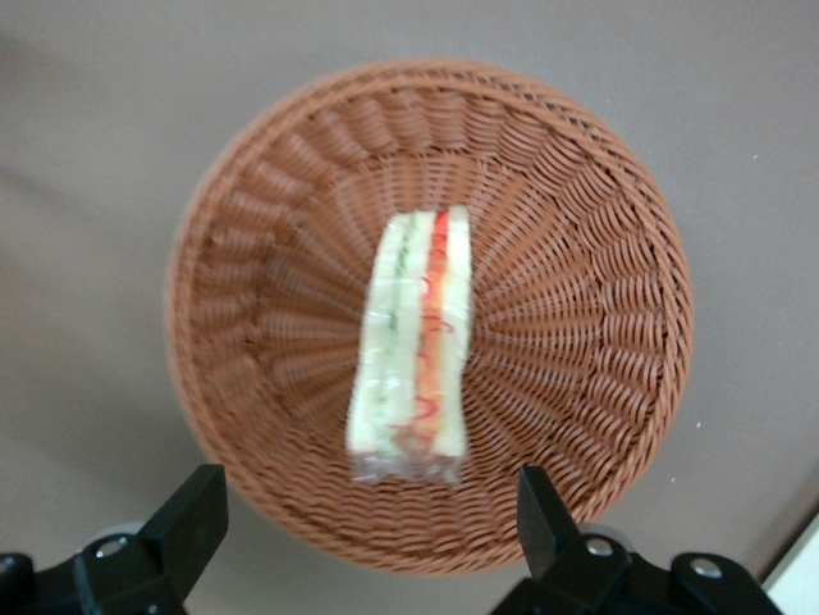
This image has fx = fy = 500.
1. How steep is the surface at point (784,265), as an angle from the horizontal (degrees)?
0°
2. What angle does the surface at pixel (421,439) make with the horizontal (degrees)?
6°
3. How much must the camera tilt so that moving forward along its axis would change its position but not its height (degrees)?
78°
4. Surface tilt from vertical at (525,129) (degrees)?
33°
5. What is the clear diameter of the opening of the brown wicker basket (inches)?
11 in
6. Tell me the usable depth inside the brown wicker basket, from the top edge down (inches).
2 in
